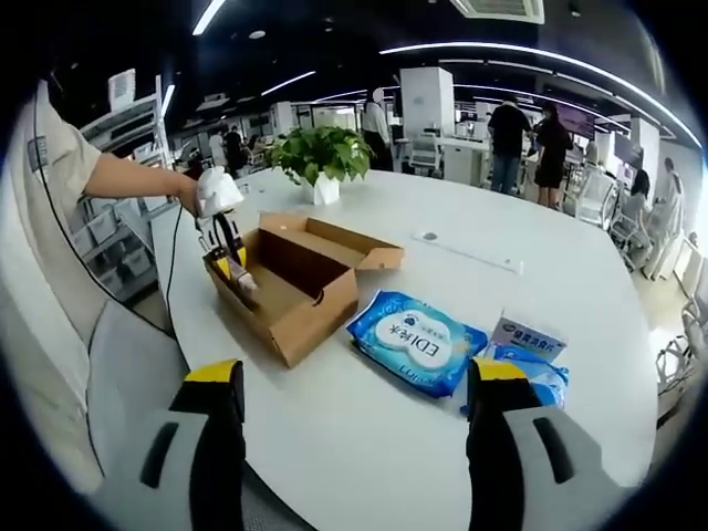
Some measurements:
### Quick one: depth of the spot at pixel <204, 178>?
Roughly 0.285 m from the viewpoint.

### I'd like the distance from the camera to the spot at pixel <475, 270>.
Estimated at 0.453 m.

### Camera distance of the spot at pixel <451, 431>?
Around 0.203 m.

